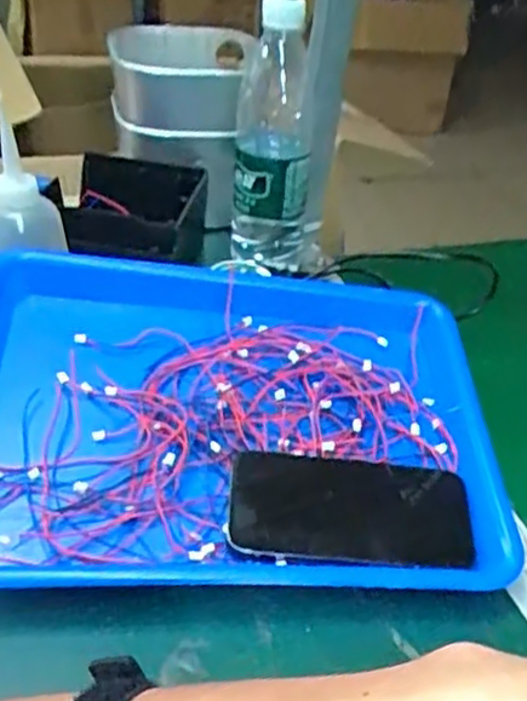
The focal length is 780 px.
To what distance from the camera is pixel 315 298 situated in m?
0.573

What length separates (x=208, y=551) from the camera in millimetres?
430

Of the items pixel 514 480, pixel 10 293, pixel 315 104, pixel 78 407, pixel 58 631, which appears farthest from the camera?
pixel 514 480

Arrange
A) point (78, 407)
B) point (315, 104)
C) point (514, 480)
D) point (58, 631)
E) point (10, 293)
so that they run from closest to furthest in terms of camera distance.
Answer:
point (58, 631) < point (78, 407) < point (10, 293) < point (315, 104) < point (514, 480)

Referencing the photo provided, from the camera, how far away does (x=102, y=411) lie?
1.623 ft

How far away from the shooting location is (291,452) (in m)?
0.489

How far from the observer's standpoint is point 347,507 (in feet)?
1.445

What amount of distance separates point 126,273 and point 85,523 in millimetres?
192

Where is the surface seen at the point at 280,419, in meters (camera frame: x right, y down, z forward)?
(0.011, 0.045, 0.503)

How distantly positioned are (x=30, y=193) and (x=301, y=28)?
236mm

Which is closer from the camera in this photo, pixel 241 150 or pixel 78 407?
pixel 78 407

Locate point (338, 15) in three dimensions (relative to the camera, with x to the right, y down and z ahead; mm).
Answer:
(61, -268, 637)

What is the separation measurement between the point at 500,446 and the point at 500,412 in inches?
2.01

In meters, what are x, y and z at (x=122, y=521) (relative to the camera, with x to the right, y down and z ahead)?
(-0.080, 0.097, 0.443)

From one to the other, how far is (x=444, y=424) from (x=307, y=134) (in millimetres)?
278

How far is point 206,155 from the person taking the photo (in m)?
0.695

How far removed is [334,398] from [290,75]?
275 millimetres

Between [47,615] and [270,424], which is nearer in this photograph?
[47,615]

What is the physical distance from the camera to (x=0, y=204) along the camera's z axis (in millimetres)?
553

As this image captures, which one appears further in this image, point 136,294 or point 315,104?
point 315,104

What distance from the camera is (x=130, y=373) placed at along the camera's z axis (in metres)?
0.519

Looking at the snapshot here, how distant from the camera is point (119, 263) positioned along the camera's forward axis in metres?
0.555

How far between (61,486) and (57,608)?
7.9 centimetres
